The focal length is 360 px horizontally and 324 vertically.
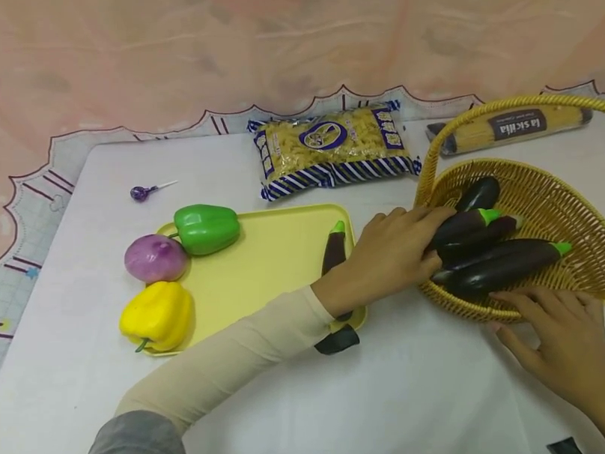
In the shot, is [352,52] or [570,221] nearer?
[570,221]

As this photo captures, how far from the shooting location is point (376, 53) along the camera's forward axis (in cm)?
53.7

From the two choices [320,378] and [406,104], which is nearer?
[320,378]

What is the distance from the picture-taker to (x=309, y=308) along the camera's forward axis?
334 mm

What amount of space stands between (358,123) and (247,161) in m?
0.216

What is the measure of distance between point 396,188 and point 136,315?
42.1 centimetres

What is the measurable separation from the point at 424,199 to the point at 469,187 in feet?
0.408

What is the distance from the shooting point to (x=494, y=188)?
0.492 meters

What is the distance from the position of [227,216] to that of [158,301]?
0.157 metres

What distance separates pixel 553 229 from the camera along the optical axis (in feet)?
1.624

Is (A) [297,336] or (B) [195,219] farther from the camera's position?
(B) [195,219]

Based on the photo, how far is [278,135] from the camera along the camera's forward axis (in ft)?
1.978

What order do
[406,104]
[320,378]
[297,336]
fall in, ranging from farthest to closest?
[406,104]
[320,378]
[297,336]

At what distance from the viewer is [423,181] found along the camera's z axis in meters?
0.423

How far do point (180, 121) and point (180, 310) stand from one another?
14.88 inches

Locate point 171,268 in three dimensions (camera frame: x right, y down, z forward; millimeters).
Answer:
(-179, 63, 505)

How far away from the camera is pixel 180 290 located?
483 millimetres

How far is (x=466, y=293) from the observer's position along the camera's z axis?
0.455 meters

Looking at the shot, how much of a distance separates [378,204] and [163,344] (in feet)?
1.253

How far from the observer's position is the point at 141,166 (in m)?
0.664

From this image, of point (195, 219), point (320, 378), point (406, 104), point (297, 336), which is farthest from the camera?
point (406, 104)

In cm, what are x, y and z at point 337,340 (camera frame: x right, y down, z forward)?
(3.7, 13.2, 38.1)

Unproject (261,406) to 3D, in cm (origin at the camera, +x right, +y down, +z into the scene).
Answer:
(-4.9, 24.1, 44.9)
